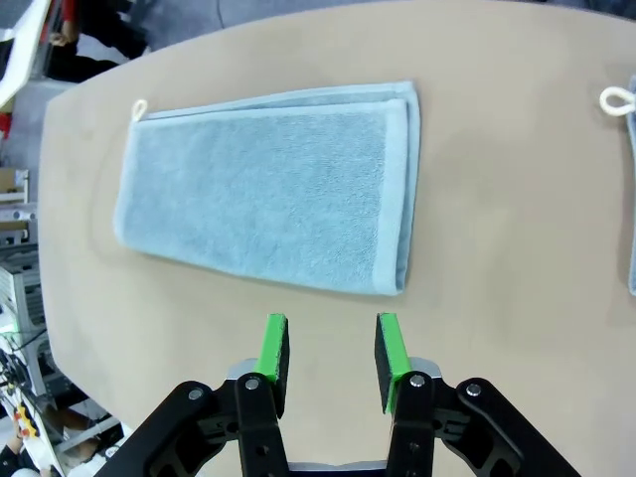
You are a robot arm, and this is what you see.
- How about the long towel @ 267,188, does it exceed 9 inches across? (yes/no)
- No
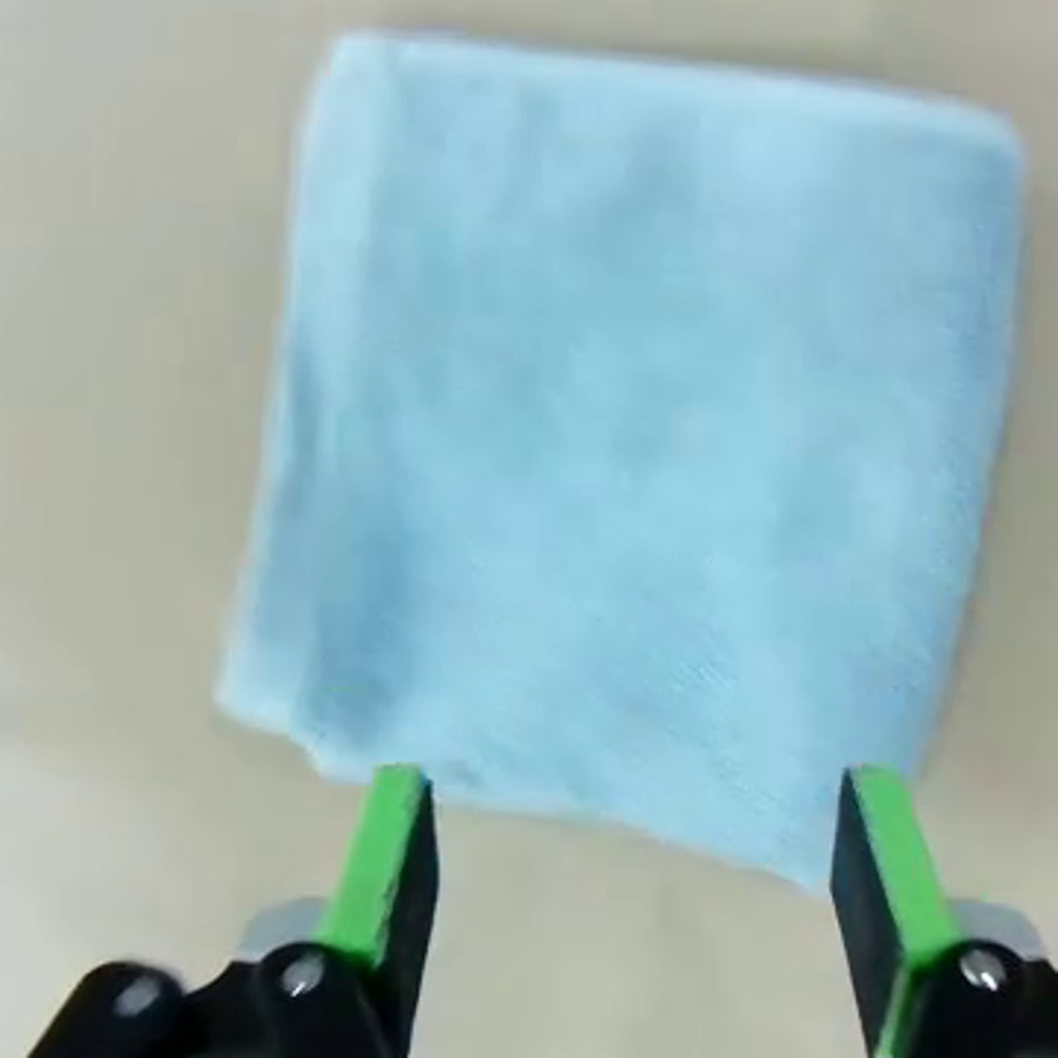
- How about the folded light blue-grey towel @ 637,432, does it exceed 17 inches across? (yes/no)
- No
